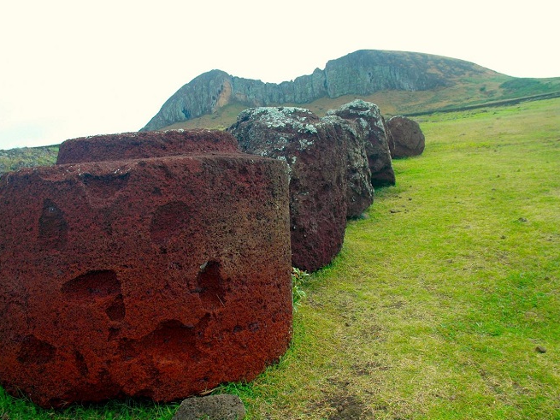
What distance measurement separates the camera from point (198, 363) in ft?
11.5

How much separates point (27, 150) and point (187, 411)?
1002 inches

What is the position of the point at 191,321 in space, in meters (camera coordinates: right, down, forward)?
(-0.65, 0.81, 3.44)

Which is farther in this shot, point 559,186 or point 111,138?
point 559,186

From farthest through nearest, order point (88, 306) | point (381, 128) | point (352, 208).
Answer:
point (381, 128), point (352, 208), point (88, 306)

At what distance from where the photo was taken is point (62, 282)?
10.6 ft

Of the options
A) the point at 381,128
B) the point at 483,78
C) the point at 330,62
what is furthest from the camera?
the point at 330,62

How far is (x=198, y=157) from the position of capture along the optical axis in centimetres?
347

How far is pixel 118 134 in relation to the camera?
12.5 feet

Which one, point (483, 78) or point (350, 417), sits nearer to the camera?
point (350, 417)

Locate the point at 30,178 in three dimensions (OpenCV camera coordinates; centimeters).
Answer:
(-175, -22, 325)

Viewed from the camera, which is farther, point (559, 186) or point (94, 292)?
point (559, 186)

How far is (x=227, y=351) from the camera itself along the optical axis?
3650 mm

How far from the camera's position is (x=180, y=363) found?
3462 mm

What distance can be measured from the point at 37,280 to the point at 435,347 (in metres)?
3.36

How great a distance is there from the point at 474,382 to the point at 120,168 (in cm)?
316

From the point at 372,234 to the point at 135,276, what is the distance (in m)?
5.31

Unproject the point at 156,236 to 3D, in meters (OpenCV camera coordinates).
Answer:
(-0.88, 0.19, 3.31)

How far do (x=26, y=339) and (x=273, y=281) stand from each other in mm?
1904

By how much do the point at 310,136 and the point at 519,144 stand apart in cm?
1000

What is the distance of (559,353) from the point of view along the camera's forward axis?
13.4ft

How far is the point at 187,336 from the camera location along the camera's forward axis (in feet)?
11.5

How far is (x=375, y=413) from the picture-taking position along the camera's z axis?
3.40 m
